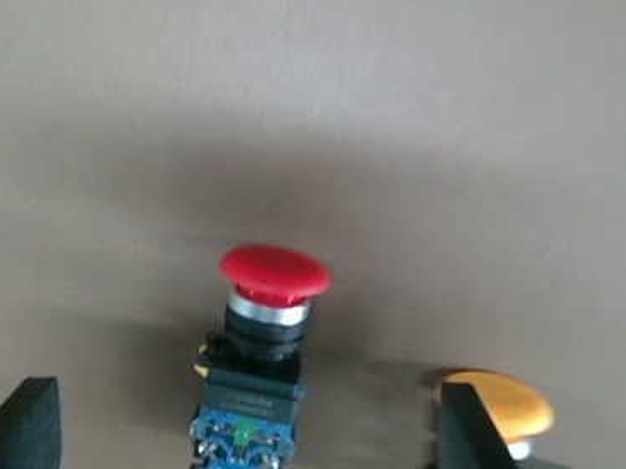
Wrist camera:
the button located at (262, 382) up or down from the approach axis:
down
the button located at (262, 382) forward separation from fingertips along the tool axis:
2.3 inches
